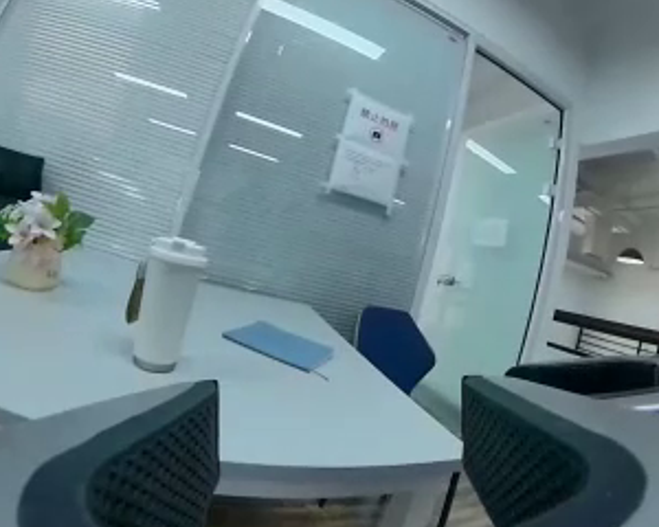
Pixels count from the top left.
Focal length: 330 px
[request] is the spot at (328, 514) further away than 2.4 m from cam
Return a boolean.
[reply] False
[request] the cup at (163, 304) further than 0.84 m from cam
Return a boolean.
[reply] False
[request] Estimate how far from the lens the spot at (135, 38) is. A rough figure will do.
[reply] 1.1 m
